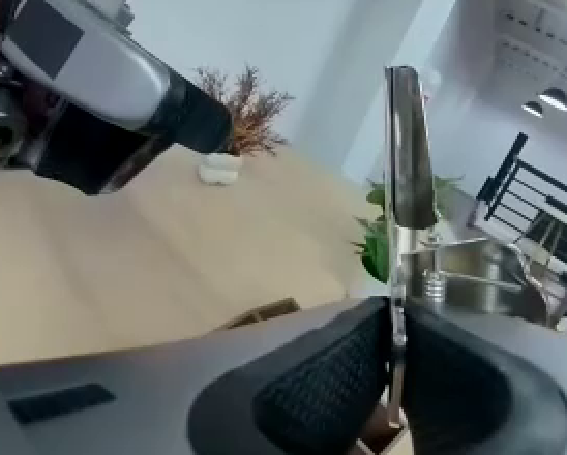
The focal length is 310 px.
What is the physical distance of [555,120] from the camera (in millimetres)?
3326

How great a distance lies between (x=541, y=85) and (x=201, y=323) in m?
5.227

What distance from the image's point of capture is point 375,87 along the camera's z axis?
1.421 meters

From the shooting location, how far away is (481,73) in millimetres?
3603

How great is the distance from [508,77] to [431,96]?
9.092ft

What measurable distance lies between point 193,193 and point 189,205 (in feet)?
0.162

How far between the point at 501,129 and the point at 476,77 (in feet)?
2.991

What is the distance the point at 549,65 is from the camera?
3.045 m

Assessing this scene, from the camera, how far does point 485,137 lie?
393.2cm

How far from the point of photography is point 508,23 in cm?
309.6

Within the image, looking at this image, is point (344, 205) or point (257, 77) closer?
point (344, 205)

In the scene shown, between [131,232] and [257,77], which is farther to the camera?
[257,77]

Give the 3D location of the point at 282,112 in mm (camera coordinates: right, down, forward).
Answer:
(-23, -531, 1438)

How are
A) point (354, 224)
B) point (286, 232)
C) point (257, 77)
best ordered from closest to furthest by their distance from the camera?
point (286, 232) < point (354, 224) < point (257, 77)

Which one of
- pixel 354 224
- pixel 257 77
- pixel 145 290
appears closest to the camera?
pixel 145 290

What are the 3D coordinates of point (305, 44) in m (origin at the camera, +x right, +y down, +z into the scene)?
(0.055, -0.781, 1.220)

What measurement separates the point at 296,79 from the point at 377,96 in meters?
0.433

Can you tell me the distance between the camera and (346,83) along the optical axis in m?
1.481

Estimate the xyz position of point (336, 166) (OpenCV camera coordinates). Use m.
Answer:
(0.278, -0.326, 1.681)

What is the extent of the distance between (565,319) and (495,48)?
12.900 ft

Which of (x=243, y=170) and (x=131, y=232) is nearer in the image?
(x=131, y=232)

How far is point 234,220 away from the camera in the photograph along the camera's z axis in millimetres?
681

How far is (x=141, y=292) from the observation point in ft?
1.529
